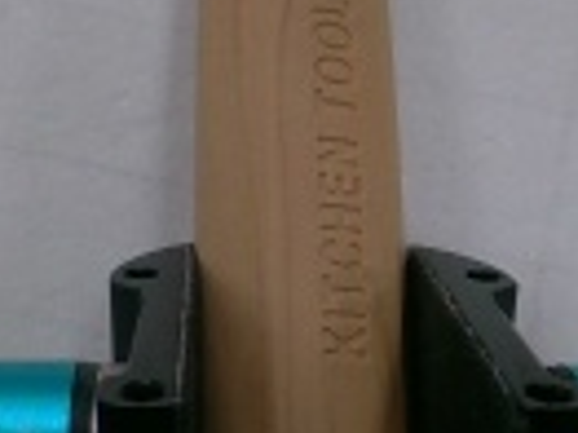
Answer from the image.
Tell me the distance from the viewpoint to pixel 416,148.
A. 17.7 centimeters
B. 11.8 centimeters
B
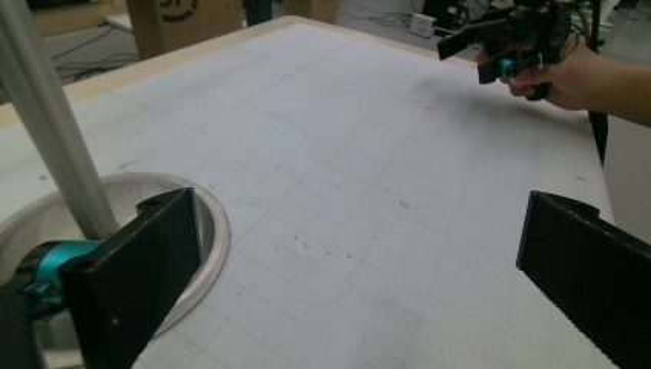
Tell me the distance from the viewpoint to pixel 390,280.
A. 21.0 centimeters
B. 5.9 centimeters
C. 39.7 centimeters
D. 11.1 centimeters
A
